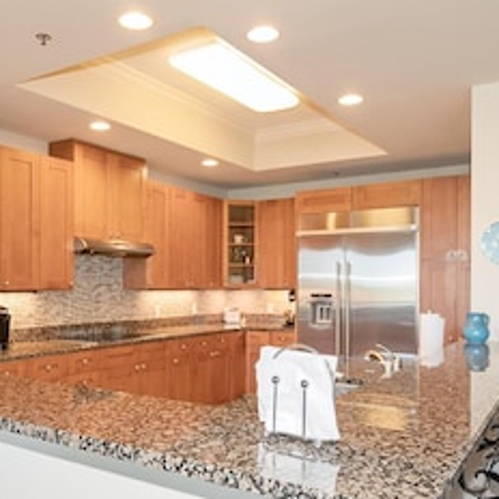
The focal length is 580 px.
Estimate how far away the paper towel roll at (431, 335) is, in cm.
293.4
